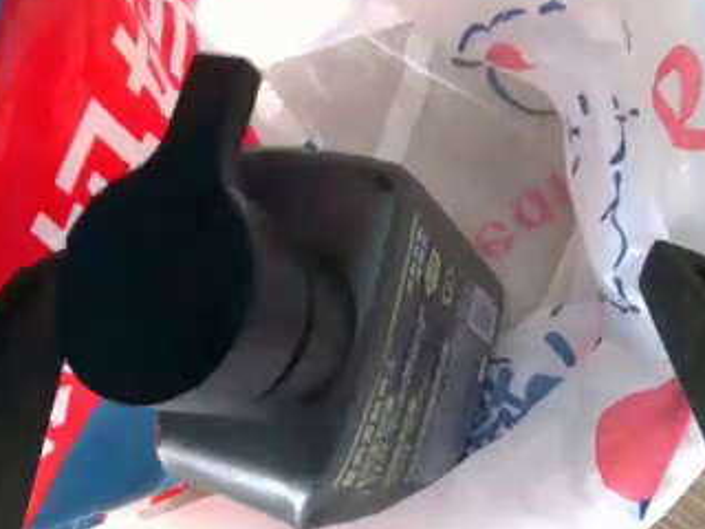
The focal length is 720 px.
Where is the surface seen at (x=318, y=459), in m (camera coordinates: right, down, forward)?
(-0.005, 0.029, 0.107)

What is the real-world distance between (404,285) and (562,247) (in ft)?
0.289

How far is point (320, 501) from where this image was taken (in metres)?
0.111

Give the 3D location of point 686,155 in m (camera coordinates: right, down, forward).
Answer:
(0.051, -0.016, 0.115)

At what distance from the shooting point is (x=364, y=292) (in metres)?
0.109

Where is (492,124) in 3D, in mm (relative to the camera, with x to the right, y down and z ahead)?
(38, -38, 204)

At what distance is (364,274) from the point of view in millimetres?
109

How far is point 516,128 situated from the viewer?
0.664 feet

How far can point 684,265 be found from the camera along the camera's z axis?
11.0 cm

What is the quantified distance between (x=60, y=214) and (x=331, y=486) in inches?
2.39

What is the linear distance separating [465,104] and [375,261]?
4.32 inches

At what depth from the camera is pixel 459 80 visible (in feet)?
0.671

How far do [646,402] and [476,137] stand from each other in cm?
9.7

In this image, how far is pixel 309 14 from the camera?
0.202 m

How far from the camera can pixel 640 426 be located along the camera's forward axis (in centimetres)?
12.9

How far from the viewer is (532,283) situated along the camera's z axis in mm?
192
